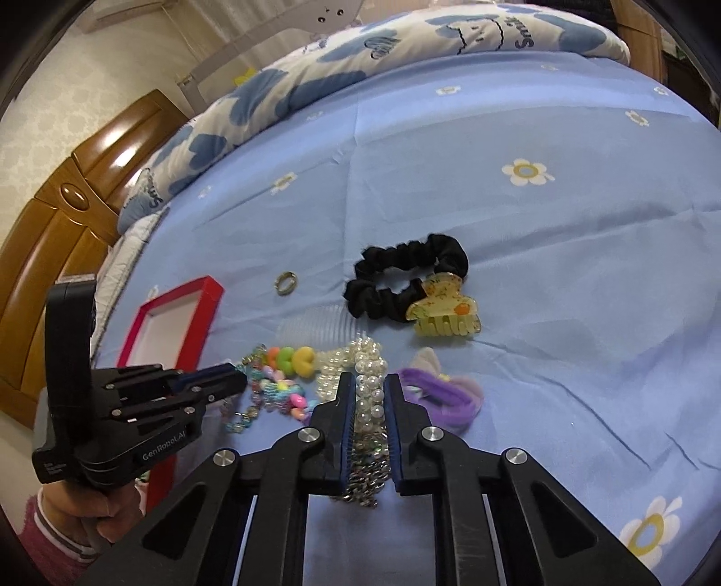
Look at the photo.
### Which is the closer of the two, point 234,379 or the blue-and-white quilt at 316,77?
point 234,379

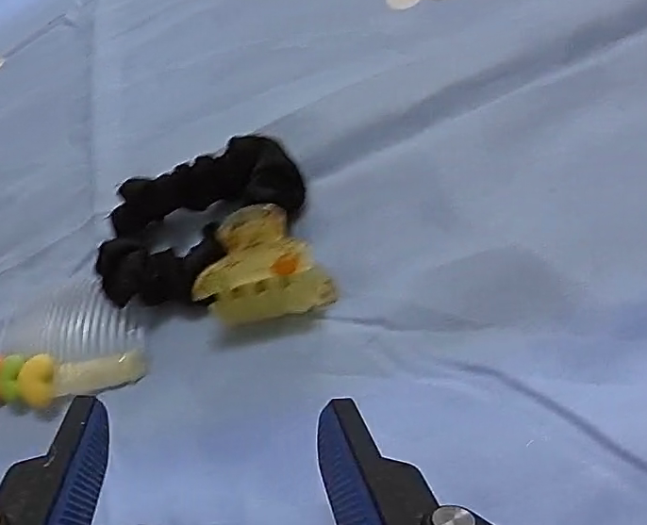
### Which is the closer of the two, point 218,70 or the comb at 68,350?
the comb at 68,350

